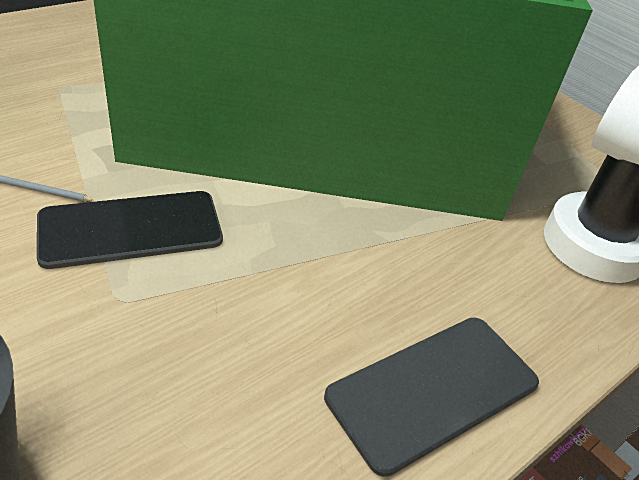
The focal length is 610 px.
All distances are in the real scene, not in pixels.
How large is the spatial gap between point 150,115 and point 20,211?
146mm

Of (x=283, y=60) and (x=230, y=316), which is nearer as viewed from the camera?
(x=230, y=316)

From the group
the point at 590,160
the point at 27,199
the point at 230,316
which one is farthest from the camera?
the point at 590,160

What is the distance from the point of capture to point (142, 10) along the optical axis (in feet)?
1.682

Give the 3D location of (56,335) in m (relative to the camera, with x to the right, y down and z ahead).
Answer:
(-0.199, 0.072, 0.464)

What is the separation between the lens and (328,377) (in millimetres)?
465

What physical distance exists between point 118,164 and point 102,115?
0.306 feet

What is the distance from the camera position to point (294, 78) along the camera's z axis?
1.776 feet

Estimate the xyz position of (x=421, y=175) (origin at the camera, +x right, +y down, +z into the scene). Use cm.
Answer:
(10.0, -6.3, 59.8)

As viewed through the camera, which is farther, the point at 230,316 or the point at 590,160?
the point at 590,160

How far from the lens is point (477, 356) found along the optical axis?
486mm

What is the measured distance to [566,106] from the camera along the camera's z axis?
32.43 inches

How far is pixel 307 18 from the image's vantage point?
50.4 cm

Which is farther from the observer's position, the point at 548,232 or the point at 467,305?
the point at 548,232

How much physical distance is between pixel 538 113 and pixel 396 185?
0.147m

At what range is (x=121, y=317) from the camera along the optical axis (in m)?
0.483

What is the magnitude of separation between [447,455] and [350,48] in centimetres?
33.1

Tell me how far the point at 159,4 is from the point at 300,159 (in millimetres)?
187

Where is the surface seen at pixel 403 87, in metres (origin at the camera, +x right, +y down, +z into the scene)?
(0.074, -0.133, 0.537)

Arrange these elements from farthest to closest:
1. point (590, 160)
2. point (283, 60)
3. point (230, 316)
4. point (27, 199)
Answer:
point (590, 160) → point (27, 199) → point (283, 60) → point (230, 316)

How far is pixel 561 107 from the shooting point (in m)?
0.820

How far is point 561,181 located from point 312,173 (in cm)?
29.3

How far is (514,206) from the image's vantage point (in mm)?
648
